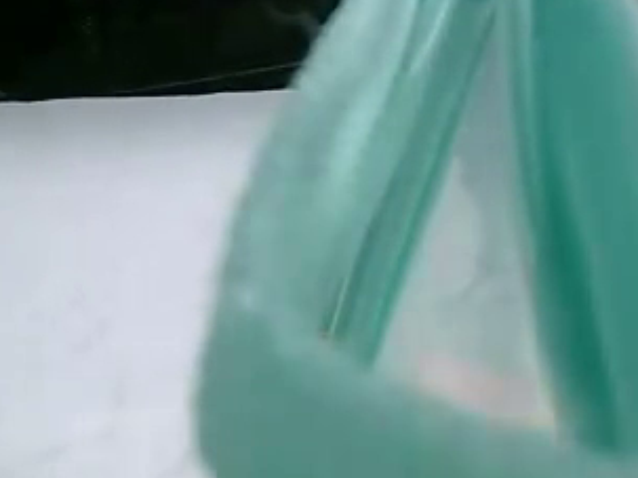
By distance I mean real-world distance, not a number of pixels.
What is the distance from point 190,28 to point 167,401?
0.441 m

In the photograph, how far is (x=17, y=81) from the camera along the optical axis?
2.293 feet

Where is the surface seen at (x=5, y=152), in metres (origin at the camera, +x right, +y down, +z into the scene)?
(-0.146, -0.040, 0.445)

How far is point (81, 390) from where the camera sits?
33.2 cm

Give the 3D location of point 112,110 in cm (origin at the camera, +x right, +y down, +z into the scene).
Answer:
(-10.3, -6.3, 48.1)

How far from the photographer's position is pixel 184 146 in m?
0.460

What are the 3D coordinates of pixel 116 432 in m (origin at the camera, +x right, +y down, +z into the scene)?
(-0.069, 0.066, 0.317)

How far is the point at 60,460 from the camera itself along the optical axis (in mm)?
306

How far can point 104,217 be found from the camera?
413 millimetres

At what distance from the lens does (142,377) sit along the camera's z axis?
0.338 meters

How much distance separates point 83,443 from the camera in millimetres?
313

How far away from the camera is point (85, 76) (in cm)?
71.0

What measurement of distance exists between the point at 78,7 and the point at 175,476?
46.0cm

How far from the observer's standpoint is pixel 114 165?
1.460 ft

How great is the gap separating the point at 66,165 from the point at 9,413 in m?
0.153
